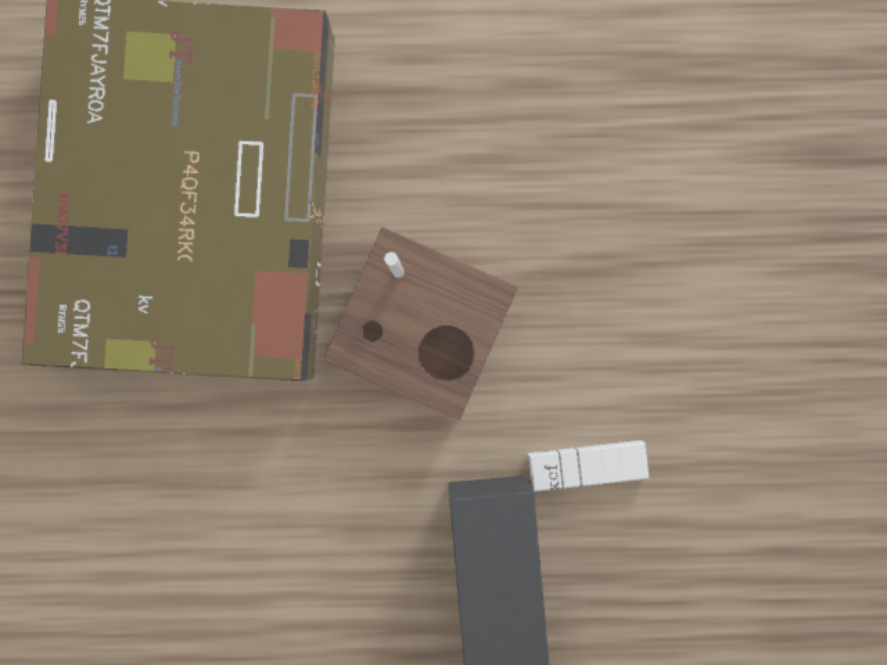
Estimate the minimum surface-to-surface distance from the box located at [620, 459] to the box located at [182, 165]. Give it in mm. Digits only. 117
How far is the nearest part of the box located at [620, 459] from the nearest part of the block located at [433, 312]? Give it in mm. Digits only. 41
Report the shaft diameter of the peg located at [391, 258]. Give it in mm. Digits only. 5
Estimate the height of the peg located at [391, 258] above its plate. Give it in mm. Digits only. 58
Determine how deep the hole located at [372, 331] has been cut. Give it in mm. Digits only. 7
